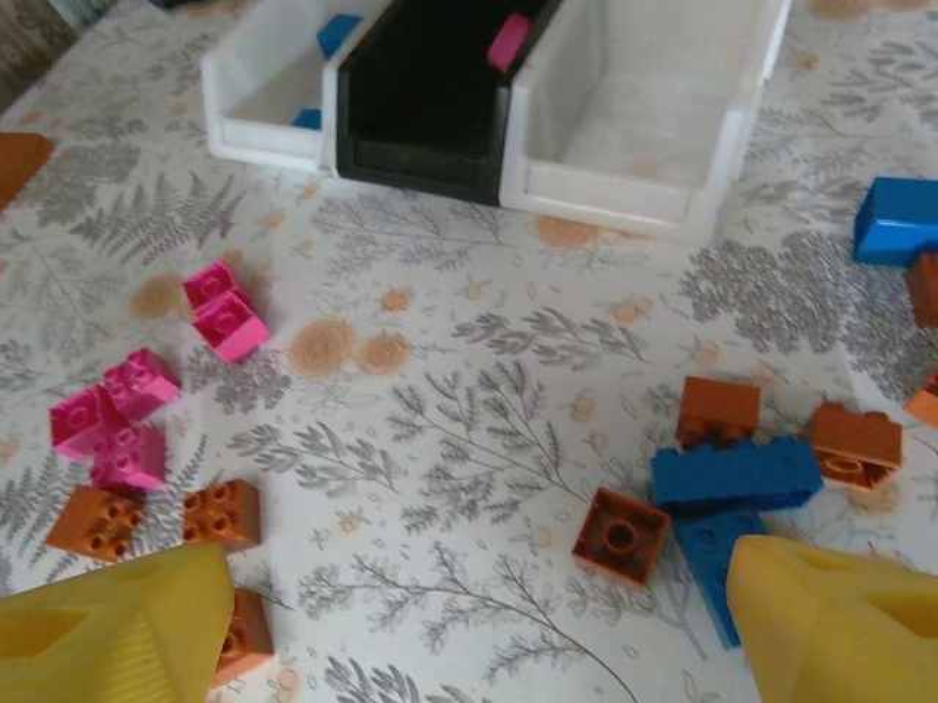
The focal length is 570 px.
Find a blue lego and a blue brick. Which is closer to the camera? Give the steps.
Blue lego: at (897, 218), depth ≈ 27.4 cm
Blue brick: at (773, 476), depth ≈ 22.6 cm
Compare the depths: 22.6 < 27.4
Closer to the camera: blue brick
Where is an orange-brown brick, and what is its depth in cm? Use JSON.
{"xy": [95, 523], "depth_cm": 28.7}
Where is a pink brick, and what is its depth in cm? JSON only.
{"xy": [85, 416], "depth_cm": 33.7}
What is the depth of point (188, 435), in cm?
33.5
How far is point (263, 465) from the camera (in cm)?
31.5
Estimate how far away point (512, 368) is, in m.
0.312
